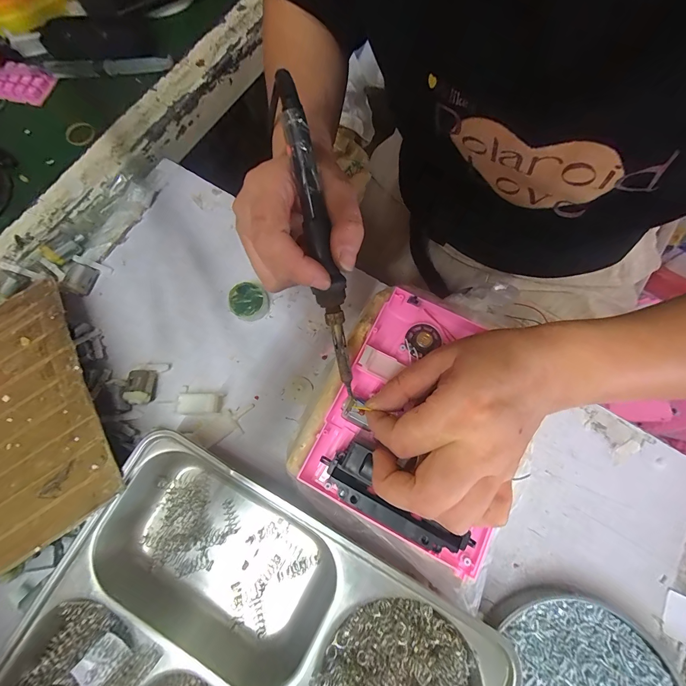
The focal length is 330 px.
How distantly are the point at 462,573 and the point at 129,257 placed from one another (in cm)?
38.5

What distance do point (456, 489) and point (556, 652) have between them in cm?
17.4

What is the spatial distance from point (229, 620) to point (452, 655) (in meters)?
0.152

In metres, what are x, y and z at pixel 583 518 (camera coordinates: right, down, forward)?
(0.188, 0.137, 0.257)

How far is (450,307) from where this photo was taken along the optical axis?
0.267 meters

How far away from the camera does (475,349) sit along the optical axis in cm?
19.5

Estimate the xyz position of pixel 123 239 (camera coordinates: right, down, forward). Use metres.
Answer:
(-0.218, -0.102, 0.326)

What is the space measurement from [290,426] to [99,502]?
13.7cm

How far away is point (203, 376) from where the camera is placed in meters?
0.290

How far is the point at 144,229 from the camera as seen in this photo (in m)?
0.330

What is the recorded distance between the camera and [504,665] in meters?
0.197

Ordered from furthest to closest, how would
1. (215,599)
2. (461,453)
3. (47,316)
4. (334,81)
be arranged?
(334,81) > (47,316) > (215,599) > (461,453)

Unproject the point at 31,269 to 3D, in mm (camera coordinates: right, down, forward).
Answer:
(-283, -67, 299)

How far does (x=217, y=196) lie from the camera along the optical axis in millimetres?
337

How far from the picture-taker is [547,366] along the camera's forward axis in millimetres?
189

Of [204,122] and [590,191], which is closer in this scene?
[590,191]

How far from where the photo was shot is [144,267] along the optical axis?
0.320 metres

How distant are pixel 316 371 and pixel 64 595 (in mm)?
223

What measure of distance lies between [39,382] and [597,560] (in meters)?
0.443

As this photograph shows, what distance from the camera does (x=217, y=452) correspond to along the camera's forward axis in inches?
10.73

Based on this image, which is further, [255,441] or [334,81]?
[334,81]

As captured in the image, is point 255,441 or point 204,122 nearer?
point 255,441

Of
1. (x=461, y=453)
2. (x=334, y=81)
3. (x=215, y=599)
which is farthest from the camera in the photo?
(x=334, y=81)
